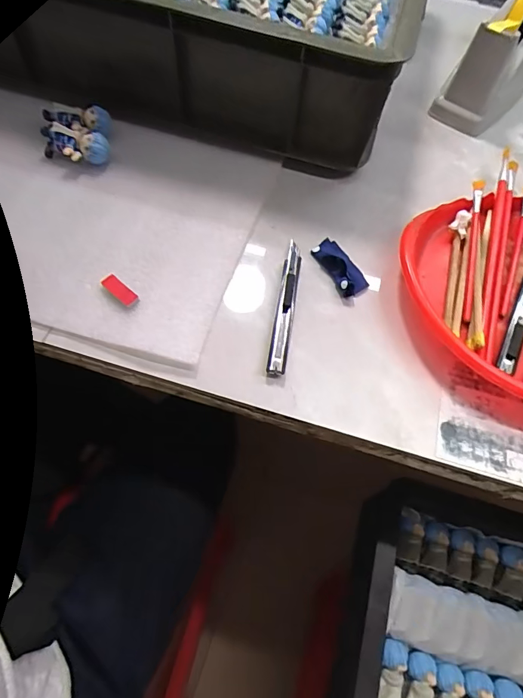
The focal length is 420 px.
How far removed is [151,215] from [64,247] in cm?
8.6

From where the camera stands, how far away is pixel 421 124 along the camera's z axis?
513 millimetres

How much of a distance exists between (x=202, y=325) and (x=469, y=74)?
0.42m

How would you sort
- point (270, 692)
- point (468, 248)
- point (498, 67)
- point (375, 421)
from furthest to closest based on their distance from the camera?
point (270, 692) → point (498, 67) → point (468, 248) → point (375, 421)

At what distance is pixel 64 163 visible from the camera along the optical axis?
435 mm

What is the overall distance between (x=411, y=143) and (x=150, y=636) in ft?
1.93

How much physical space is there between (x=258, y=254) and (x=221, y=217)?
0.197 feet

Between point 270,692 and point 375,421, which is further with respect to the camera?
point 270,692

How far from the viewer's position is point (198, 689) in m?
0.84

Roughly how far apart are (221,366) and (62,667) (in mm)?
278

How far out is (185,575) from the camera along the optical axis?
0.42 metres

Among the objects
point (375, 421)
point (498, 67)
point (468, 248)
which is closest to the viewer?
point (375, 421)

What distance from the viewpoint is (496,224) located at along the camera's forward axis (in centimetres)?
42.8

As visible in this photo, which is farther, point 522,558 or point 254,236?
point 522,558

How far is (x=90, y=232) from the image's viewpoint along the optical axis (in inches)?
15.57

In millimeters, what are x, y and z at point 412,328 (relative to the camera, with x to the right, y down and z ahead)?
(132, -18, 370)

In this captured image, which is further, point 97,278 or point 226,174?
point 226,174

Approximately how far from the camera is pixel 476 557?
1.520ft

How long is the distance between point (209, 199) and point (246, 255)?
3.15 inches

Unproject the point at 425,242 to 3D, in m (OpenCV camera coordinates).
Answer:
(0.157, -0.102, 0.406)

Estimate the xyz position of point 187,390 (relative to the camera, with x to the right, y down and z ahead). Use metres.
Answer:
(-0.059, 0.033, 0.338)

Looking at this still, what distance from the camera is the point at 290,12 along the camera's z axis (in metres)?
0.52

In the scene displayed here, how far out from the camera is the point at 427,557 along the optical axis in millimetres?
460
